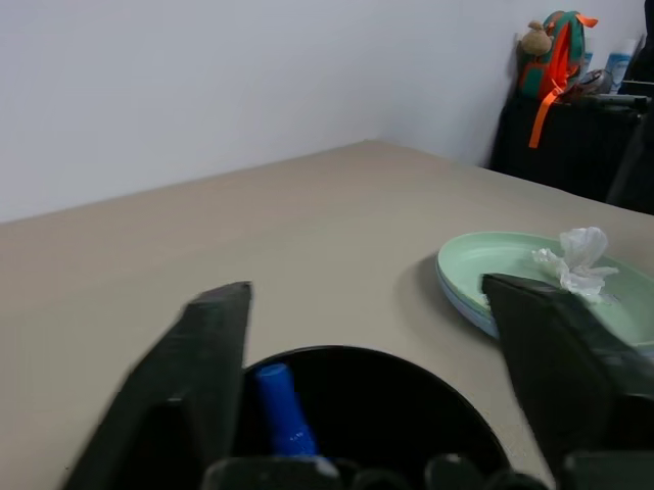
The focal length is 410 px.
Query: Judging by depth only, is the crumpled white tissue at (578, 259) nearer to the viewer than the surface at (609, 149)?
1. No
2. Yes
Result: 2.
